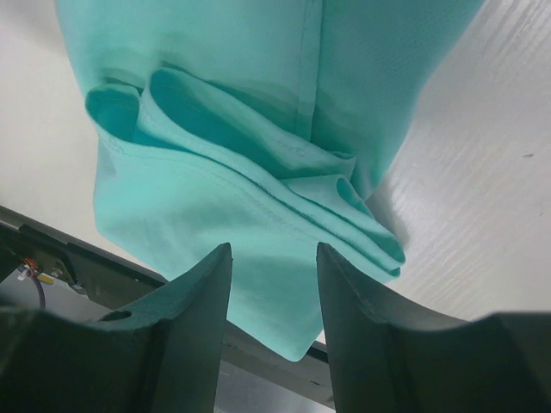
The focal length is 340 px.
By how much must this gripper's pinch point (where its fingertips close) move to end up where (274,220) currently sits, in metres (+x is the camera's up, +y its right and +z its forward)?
(0.012, 0.000, 0.043)

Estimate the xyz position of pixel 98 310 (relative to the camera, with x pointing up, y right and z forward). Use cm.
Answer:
(-15.1, -27.0, 50.0)

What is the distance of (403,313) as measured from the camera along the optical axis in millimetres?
75

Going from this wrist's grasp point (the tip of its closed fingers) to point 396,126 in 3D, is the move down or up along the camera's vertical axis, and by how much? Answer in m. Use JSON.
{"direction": "up", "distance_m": 0.057}

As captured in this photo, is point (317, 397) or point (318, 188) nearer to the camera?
point (318, 188)

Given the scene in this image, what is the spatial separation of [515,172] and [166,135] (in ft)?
0.573

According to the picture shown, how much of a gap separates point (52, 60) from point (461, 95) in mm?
233

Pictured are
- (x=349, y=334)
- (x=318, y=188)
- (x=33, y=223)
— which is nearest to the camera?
(x=349, y=334)

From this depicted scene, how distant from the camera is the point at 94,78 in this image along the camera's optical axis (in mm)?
196

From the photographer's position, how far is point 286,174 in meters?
0.177

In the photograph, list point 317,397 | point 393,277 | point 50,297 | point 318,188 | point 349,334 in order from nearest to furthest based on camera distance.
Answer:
point 349,334, point 318,188, point 393,277, point 317,397, point 50,297

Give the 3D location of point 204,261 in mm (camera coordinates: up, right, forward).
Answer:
(-18, -26, 119)

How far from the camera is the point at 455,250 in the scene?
199 millimetres

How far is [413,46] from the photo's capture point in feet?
0.430

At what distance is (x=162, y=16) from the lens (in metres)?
0.159

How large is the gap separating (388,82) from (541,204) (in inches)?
3.84

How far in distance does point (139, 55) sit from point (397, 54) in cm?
13.2

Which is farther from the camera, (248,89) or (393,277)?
(393,277)

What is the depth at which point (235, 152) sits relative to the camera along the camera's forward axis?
172mm

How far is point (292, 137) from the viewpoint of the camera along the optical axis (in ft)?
0.545

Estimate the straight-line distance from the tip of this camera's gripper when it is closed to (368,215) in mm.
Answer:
61

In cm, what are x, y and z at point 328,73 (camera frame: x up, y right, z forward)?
(6.4, 2.4, 15.4)

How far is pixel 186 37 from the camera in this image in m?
0.164

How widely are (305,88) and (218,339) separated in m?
0.119

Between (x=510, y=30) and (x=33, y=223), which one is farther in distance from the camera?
(x=33, y=223)

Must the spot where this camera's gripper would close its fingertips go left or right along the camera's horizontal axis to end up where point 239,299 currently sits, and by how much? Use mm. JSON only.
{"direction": "left", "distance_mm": 23}

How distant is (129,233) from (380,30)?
20.2 centimetres
